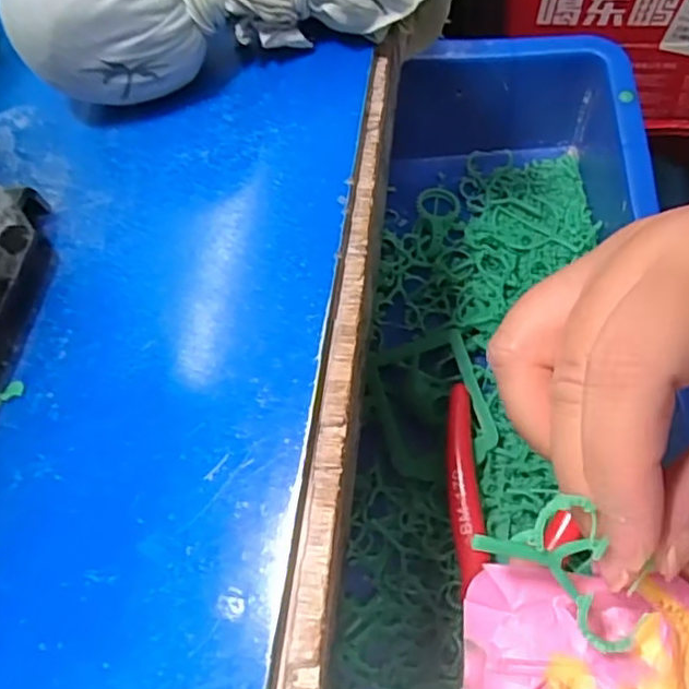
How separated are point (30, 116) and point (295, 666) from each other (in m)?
0.219

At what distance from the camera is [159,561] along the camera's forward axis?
0.597 ft

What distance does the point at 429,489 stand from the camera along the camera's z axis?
315 millimetres

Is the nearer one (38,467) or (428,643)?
(38,467)

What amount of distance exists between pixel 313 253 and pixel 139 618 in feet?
0.363

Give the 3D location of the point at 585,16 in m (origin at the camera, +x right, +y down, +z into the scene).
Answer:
(0.174, -0.236, 0.458)

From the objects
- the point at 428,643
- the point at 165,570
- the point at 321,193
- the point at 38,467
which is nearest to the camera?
the point at 165,570

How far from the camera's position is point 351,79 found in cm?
24.5

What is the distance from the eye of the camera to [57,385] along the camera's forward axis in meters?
0.211

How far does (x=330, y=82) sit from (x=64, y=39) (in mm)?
87

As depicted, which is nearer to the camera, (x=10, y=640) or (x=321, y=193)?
(x=10, y=640)

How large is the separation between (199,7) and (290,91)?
41 millimetres

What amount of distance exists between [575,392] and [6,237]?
17.8cm

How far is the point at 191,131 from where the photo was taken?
248 mm

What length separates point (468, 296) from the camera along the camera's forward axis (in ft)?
1.130

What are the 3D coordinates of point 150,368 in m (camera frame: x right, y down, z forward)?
(-0.056, 0.006, 0.208)

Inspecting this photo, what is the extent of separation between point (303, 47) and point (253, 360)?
0.413 feet

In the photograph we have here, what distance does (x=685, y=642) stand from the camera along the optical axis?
0.157 metres

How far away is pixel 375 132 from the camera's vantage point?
9.45 inches

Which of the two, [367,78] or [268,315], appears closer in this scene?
[268,315]

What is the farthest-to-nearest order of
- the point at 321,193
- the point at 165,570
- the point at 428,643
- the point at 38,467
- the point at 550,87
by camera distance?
the point at 550,87 → the point at 428,643 → the point at 321,193 → the point at 38,467 → the point at 165,570

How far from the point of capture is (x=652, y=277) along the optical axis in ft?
0.462

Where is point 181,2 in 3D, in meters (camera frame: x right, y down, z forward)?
(-0.052, -0.113, 0.222)
